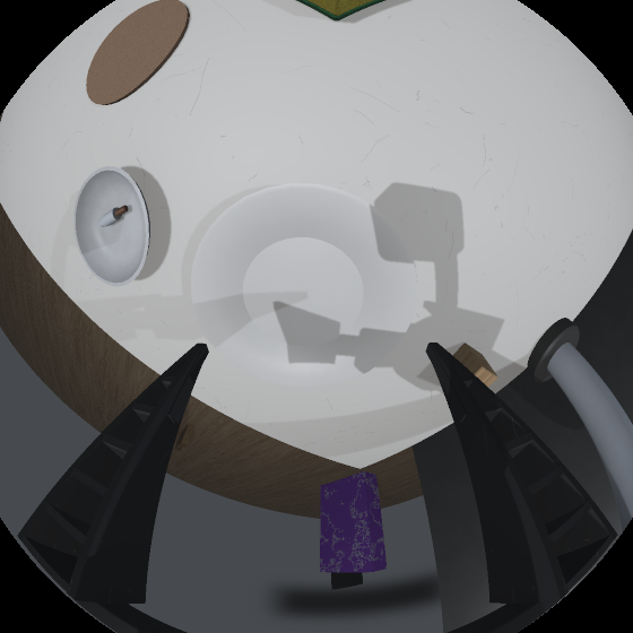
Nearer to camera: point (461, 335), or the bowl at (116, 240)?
Between point (461, 335) and the bowl at (116, 240), the one that comes first in depth is the bowl at (116, 240).

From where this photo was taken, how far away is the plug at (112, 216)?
The scene depth at the plug at (112, 216) is 109 millimeters.

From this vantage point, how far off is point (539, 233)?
As far as I can tell, point (539, 233) is 122 millimeters from the camera.

